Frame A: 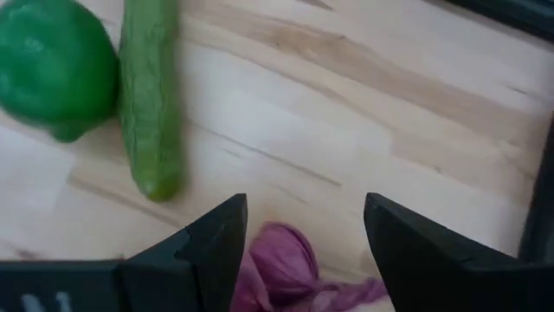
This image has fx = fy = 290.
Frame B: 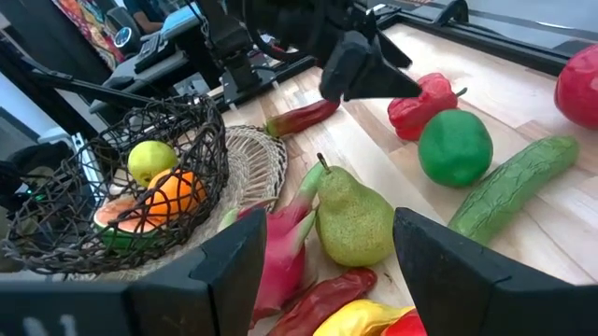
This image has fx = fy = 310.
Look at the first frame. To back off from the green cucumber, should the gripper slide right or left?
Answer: right
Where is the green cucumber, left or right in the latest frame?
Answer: right
